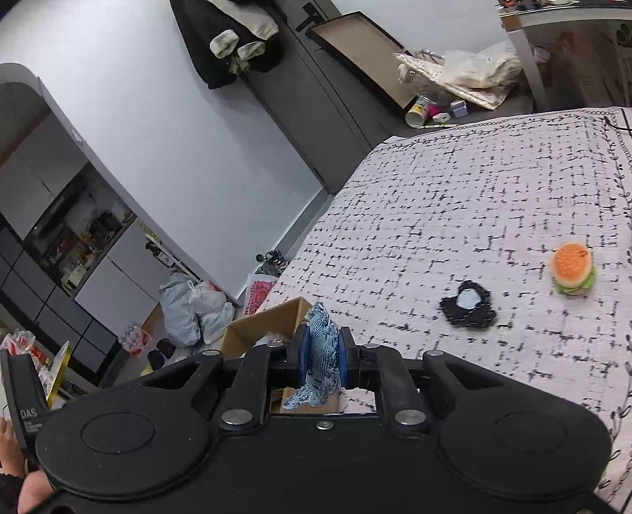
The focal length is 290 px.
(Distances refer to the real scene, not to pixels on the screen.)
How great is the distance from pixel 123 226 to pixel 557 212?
272.6cm

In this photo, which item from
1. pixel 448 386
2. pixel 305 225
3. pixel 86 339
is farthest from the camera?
pixel 86 339

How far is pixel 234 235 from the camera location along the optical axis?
1516 millimetres

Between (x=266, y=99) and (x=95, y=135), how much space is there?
978 millimetres

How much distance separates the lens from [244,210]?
1.550m

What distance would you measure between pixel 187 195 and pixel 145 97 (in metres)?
0.569

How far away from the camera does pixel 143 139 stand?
113.8 centimetres

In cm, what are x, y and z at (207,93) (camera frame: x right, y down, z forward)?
(-63.0, -89.9, 132.0)

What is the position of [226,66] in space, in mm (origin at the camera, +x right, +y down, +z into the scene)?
(-489, -966, 1178)

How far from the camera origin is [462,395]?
0.061 m

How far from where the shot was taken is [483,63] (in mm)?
625

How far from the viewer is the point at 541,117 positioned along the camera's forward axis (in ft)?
1.382

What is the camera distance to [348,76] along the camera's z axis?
2.626ft

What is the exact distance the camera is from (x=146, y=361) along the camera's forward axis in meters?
1.853

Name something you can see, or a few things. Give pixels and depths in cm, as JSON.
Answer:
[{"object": "blue knitted cloth", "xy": [321, 352], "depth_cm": 12.6}, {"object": "plush hamburger", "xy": [573, 269], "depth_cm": 21.3}, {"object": "box", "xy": [269, 326], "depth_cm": 42.0}]

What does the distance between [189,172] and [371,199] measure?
3.605 feet

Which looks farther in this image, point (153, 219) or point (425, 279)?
point (153, 219)

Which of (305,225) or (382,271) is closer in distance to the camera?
(382,271)
